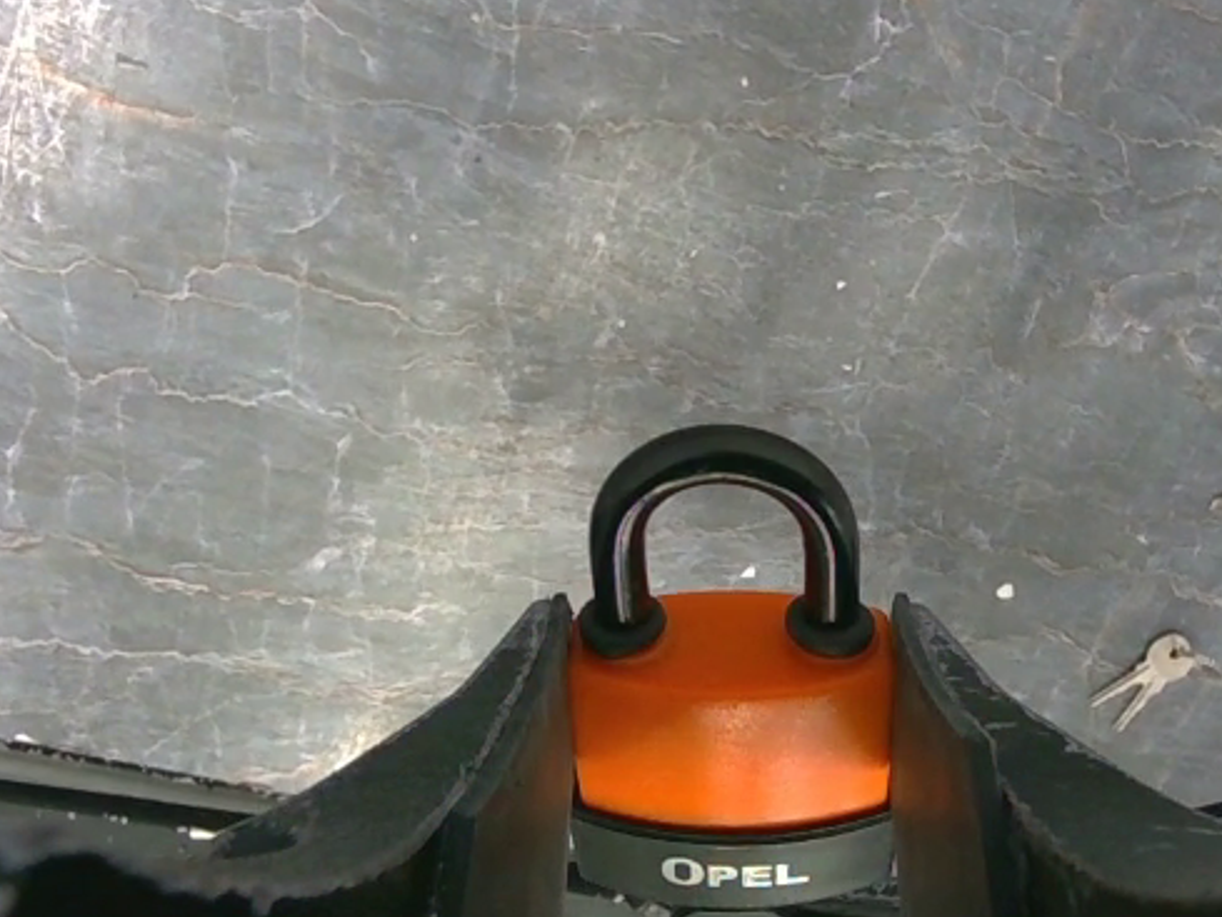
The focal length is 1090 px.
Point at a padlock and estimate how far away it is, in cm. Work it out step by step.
Pixel: (725, 680)
Endpoints: (730, 426), (730, 908)
Size in pixels = 908 - 426 = 482 px
True size: about 6.4 cm
Depth = focal length * true size / size in pixels = 1090 * 6.4 / 482 = 14.5 cm
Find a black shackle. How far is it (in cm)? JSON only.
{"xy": [718, 456], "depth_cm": 14.2}
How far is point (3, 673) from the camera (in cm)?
29.2
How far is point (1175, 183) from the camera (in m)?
0.325
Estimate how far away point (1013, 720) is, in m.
0.101
